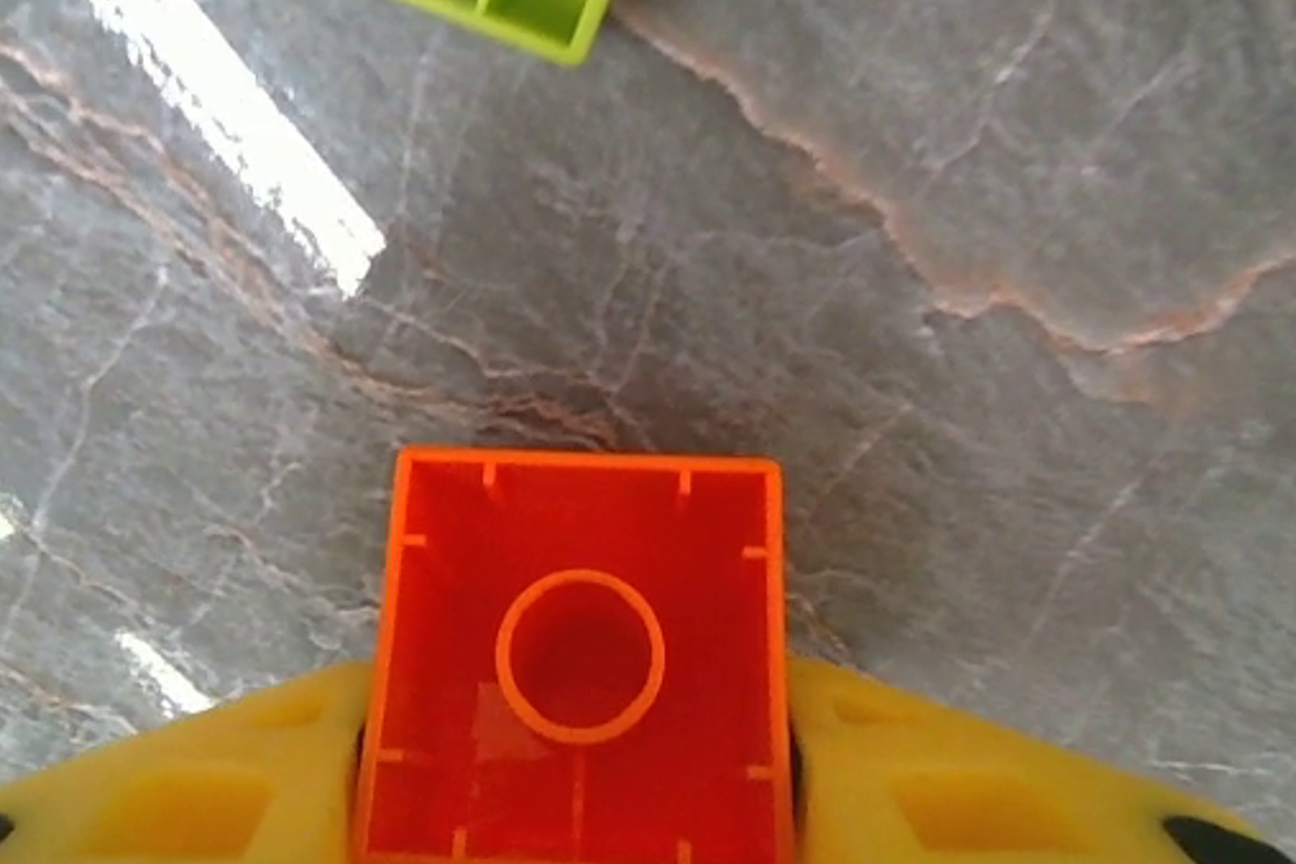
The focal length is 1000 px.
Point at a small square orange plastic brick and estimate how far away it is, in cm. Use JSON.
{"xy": [584, 691], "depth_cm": 8.9}
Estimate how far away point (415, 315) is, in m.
0.091
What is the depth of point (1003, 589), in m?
0.096
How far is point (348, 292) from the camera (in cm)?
9.1
